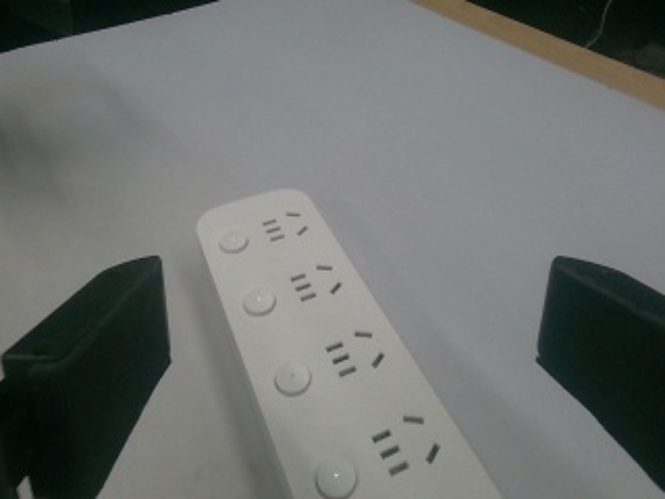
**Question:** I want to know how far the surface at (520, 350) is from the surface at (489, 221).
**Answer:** 9.4 cm.

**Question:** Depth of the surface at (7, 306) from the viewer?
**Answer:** 24.1 cm.

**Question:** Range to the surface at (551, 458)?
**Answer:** 20.3 cm.

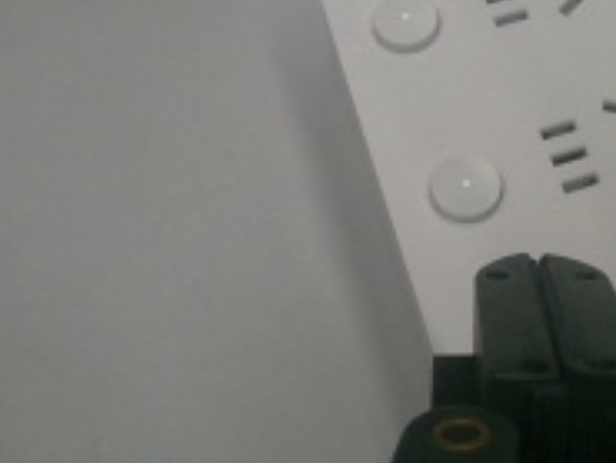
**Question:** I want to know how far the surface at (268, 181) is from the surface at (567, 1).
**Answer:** 8.5 cm.

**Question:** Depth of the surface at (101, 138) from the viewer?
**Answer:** 20.5 cm.

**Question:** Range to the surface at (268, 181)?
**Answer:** 19.1 cm.

